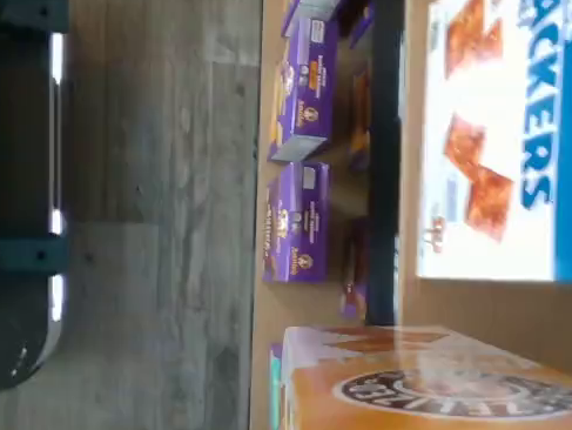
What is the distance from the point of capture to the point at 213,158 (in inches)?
42.65

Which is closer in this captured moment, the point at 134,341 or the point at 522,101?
the point at 522,101

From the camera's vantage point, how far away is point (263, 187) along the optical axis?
102.0 cm

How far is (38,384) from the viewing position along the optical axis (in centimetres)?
101.0

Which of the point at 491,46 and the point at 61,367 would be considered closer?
the point at 491,46

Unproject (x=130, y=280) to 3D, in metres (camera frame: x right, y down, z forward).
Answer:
(-0.228, 0.096, 1.046)

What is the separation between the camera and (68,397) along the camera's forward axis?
101.5 centimetres

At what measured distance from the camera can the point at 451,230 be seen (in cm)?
31.8

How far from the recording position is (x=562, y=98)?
9.29 inches

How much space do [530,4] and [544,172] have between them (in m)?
0.07

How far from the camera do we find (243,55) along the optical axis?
1104 millimetres

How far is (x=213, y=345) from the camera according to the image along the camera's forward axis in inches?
41.67

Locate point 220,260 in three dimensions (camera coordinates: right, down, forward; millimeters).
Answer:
(-100, 68, 1072)

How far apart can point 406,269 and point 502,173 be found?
102mm

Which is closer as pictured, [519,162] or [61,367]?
[519,162]

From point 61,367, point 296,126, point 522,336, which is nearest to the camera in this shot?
point 522,336

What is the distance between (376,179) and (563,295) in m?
0.12

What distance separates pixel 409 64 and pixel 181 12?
0.79 metres

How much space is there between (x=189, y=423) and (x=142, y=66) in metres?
0.53

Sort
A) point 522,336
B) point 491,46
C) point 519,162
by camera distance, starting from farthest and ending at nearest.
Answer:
point 522,336, point 491,46, point 519,162

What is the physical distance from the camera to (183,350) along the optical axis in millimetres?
1050

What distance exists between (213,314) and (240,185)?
200 millimetres

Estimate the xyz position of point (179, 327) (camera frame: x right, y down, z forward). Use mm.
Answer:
(-159, 167, 1052)
